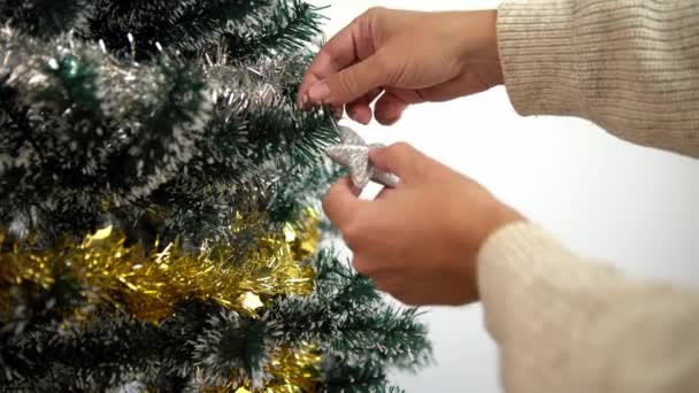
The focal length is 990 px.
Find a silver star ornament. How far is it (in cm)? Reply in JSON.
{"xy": [359, 160], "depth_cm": 69.1}
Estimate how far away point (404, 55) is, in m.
0.762
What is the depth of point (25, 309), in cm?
61.0
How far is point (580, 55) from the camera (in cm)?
75.0
